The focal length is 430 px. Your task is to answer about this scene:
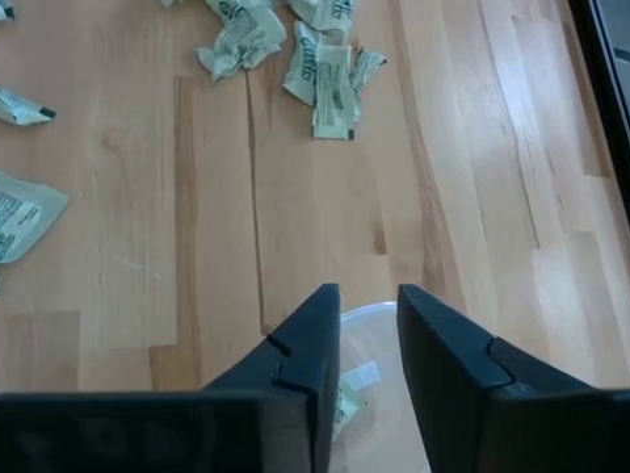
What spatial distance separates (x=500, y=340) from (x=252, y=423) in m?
0.06

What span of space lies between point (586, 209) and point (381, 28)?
23.9cm

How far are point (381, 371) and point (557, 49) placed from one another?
1.221 feet

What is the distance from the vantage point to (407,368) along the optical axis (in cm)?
9.7

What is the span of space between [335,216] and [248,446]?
0.24m

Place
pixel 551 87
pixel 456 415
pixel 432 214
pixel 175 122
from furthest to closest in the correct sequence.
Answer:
pixel 551 87 > pixel 432 214 > pixel 175 122 > pixel 456 415

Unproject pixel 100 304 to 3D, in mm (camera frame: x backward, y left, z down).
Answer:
(-213, 104, 33)

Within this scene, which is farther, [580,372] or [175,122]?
[580,372]

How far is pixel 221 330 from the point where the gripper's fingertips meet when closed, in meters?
0.14

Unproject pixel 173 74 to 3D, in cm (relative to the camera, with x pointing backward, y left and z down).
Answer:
(-25.6, 8.3, -9.6)

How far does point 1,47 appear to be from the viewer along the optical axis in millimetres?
225

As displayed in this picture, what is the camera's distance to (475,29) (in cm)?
37.4

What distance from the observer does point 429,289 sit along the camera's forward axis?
28.6 centimetres

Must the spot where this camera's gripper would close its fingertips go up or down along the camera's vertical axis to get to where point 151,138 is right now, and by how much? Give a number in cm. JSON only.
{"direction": "up", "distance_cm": 7.2}

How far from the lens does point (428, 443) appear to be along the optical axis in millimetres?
85

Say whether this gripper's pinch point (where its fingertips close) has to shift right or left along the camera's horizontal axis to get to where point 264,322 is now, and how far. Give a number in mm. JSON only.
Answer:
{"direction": "left", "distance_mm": 44}

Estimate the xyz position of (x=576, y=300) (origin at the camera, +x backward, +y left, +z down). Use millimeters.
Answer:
(-336, -213, 52)

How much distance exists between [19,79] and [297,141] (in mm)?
151

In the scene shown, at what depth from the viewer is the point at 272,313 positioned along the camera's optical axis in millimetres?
243

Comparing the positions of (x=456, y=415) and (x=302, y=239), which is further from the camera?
(x=302, y=239)

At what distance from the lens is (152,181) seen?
23.7 centimetres

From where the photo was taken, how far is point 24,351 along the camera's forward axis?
197 mm

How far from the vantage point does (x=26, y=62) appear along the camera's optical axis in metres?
0.23

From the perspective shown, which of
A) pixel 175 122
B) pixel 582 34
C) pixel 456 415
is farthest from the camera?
pixel 582 34

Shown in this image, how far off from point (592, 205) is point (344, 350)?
28.0 centimetres

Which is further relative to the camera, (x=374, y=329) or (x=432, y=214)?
(x=432, y=214)

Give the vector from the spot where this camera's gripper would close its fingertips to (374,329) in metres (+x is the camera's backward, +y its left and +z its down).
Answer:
(-0.155, -0.021, 0.039)
